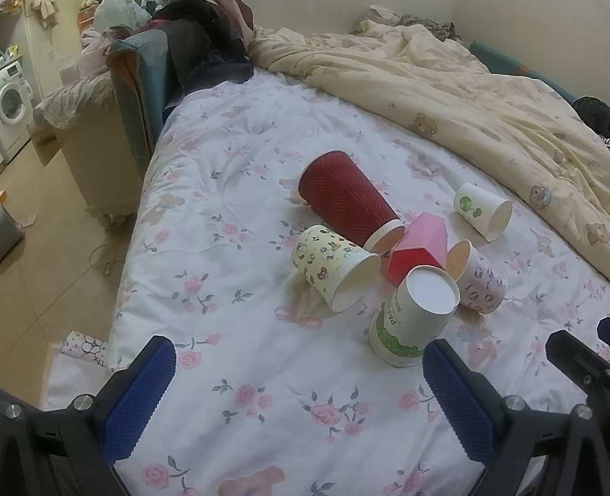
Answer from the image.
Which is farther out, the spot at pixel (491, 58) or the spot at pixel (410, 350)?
the spot at pixel (491, 58)
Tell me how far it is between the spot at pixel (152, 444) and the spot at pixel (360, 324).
roughly 22.5 cm
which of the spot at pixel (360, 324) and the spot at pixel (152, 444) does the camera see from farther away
the spot at pixel (360, 324)
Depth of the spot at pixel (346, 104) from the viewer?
roughly 65.7 cm
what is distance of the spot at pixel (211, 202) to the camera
roughly 37.7 cm
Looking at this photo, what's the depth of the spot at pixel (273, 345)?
roughly 25.7 cm
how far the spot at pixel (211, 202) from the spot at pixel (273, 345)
roughly 21.6 cm
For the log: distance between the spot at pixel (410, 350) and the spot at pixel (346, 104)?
roughly 60.9 cm
